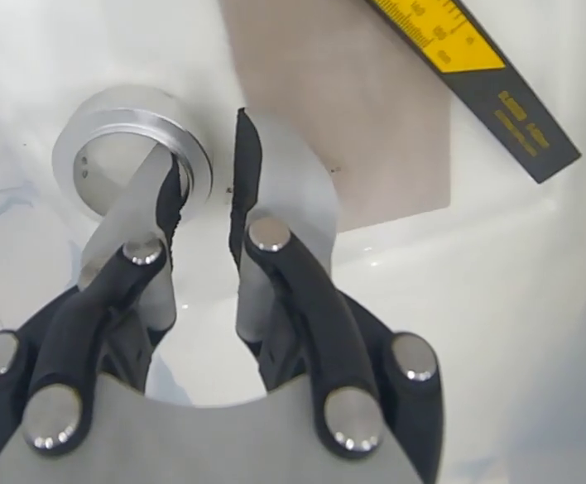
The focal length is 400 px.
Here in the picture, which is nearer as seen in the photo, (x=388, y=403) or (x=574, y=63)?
(x=388, y=403)

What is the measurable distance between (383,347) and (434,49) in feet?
0.25

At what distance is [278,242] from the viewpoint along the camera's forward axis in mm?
87

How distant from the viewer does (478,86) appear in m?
0.11

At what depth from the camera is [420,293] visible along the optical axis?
0.653 feet

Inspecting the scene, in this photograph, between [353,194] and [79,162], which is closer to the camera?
[79,162]

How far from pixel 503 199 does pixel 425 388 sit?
110 millimetres

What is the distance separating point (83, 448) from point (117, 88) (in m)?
0.09

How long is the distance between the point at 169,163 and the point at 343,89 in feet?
0.18

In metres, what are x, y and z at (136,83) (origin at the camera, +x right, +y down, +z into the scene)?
(-0.044, -0.044, 0.103)

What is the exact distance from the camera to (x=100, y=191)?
0.379ft

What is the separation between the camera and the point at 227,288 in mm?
176

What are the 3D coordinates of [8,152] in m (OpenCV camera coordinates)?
(-0.091, -0.027, 0.111)

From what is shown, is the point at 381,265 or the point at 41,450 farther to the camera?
the point at 381,265

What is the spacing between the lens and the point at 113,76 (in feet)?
0.33

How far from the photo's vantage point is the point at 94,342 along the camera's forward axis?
0.226 feet

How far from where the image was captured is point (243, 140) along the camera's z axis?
0.367 feet

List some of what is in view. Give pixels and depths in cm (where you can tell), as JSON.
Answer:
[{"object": "silver metal ring", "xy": [111, 147]}, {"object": "brown card", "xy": [345, 95], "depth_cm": 11.8}]
